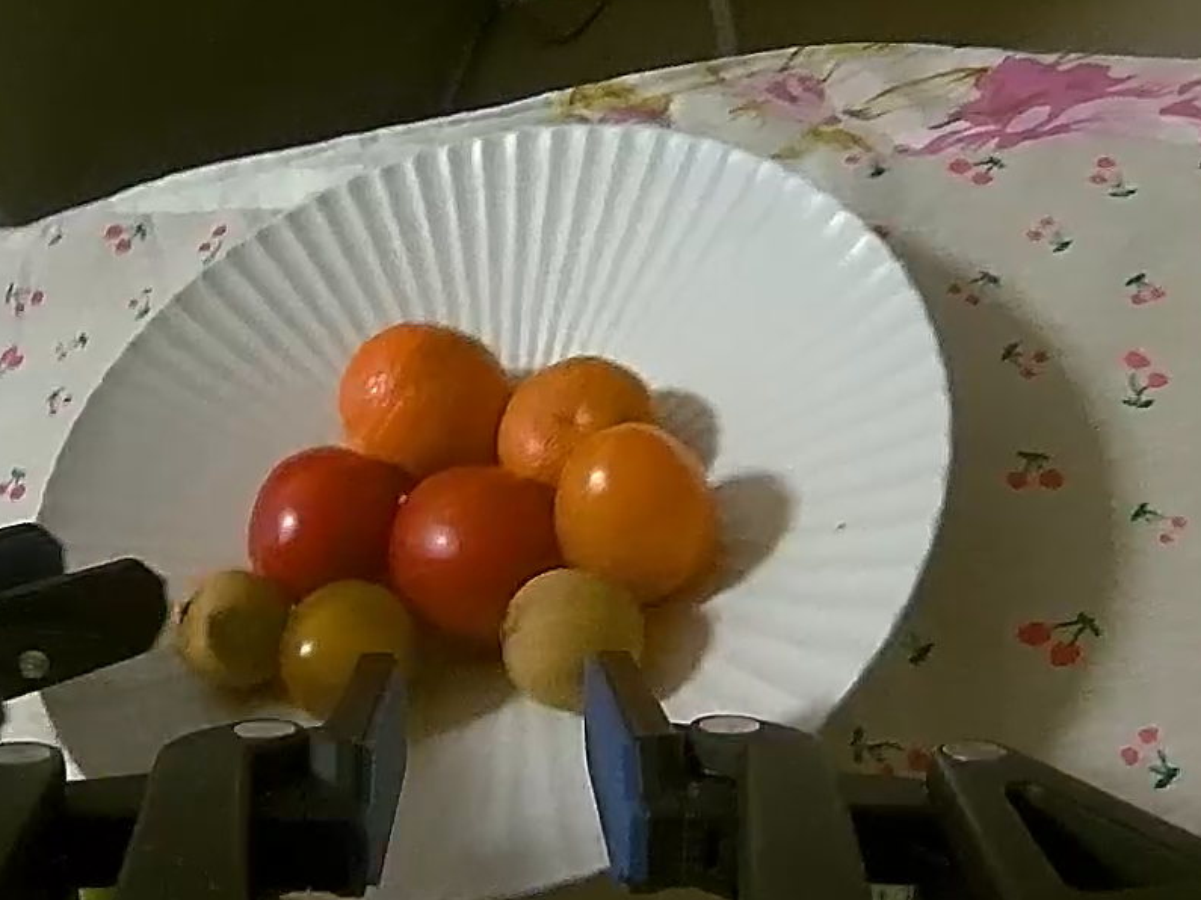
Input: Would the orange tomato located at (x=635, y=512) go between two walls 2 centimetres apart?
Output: No.
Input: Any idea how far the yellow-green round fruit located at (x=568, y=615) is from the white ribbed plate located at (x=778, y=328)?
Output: Straight line: 9.2 centimetres.
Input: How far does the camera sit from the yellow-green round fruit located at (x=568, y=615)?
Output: About 20.3 centimetres from the camera.
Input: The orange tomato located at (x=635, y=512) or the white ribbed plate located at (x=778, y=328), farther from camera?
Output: My answer is the white ribbed plate.
